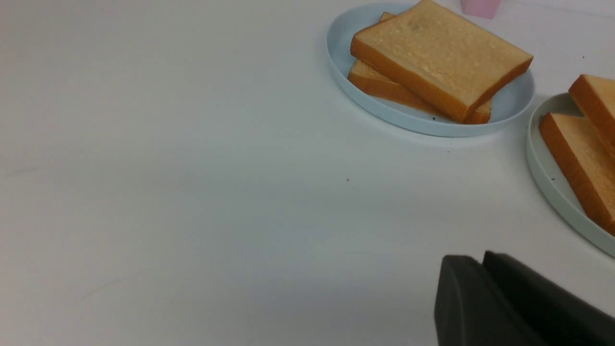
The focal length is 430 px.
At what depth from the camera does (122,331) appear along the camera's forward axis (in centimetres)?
20.2

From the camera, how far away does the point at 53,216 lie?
0.778ft

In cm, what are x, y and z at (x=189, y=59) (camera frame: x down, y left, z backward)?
(-9.6, 9.8, -35.2)

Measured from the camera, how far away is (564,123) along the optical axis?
338 mm

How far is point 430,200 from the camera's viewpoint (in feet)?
0.948

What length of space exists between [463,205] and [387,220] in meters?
0.058

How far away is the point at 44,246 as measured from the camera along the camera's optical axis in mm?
225

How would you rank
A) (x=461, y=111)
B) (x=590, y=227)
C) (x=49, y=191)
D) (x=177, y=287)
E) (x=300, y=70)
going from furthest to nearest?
(x=300, y=70) → (x=461, y=111) → (x=590, y=227) → (x=49, y=191) → (x=177, y=287)

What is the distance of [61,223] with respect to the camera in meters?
0.235

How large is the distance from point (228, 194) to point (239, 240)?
0.034m

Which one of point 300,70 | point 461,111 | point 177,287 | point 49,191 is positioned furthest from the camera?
point 300,70

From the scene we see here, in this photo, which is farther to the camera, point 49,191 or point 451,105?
point 451,105

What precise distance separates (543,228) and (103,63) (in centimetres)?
33.6

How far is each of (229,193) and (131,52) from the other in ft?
0.541

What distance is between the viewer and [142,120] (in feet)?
0.975

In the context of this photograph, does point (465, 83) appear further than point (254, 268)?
Yes

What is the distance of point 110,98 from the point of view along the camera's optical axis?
30.7cm

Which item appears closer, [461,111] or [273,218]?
[273,218]

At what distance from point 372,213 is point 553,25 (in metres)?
0.399

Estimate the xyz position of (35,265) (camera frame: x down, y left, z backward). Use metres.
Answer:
(0.043, 0.136, -0.217)

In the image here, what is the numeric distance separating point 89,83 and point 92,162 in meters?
0.080

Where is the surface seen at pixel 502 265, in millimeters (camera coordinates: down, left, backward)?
(21, -47, -107)

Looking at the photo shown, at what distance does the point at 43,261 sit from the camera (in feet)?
0.718
